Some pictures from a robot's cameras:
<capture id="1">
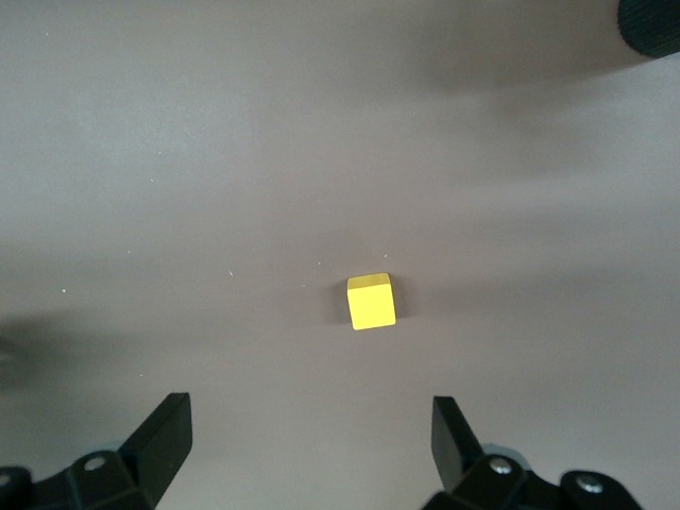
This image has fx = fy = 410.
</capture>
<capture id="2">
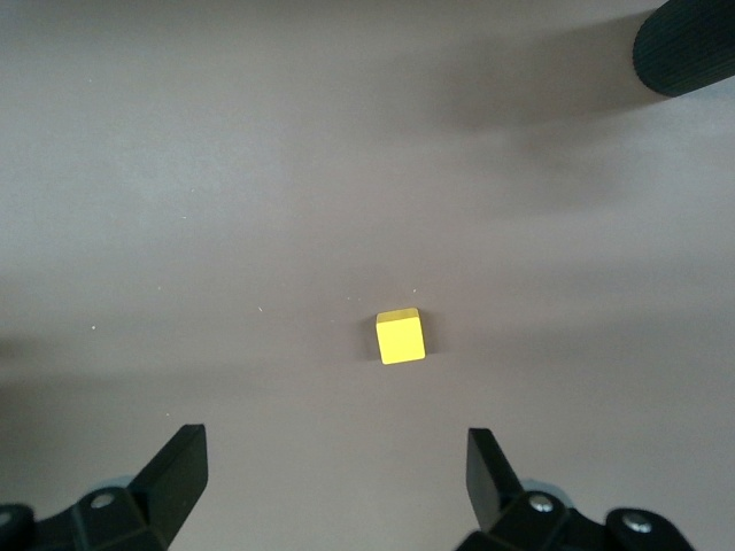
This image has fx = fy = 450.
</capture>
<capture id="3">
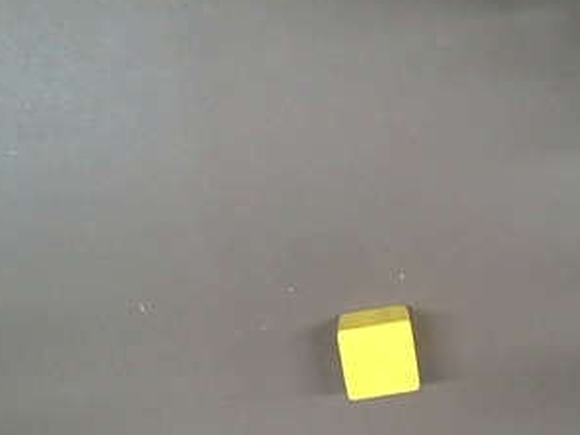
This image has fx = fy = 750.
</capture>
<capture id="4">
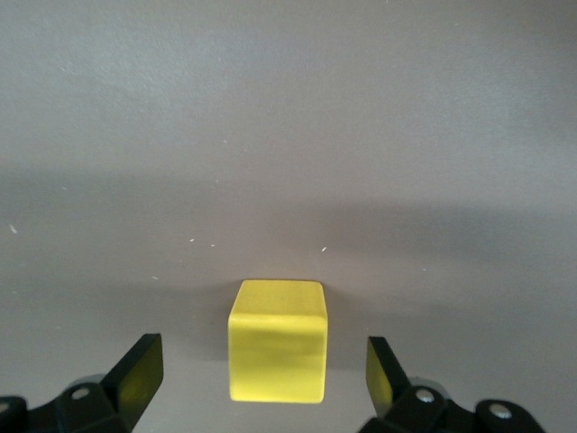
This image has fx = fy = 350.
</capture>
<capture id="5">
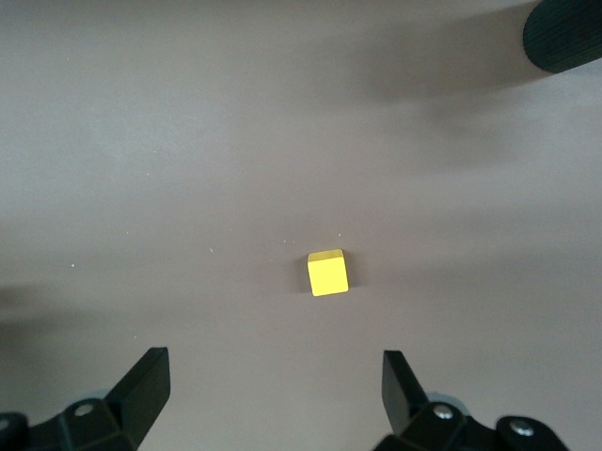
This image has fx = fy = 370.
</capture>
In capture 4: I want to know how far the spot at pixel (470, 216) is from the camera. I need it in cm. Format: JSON {"answer_cm": 20.3}
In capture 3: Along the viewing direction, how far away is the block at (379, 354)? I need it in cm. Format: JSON {"answer_cm": 48.8}
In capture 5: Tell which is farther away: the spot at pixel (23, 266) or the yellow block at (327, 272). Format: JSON {"answer": "spot at pixel (23, 266)"}
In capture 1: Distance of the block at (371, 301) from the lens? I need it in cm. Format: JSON {"answer_cm": 45.8}
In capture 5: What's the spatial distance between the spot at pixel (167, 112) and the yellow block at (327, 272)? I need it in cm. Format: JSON {"answer_cm": 31.6}
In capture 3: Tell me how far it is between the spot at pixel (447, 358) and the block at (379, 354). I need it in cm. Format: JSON {"answer_cm": 7.3}
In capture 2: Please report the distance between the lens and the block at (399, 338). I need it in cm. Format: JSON {"answer_cm": 49.4}
